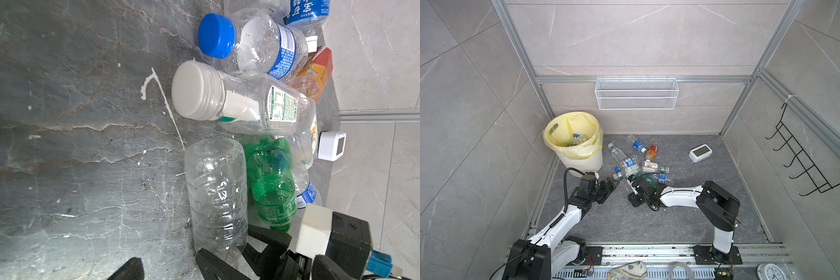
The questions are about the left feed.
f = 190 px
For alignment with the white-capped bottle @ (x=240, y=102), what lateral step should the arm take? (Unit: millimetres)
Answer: 12 mm right
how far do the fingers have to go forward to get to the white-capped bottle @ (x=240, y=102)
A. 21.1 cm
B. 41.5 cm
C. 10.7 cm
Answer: C
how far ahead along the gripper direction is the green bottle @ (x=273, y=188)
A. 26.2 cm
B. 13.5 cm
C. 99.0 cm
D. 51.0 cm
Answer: B
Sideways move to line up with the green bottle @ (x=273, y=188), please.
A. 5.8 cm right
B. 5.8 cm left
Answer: A
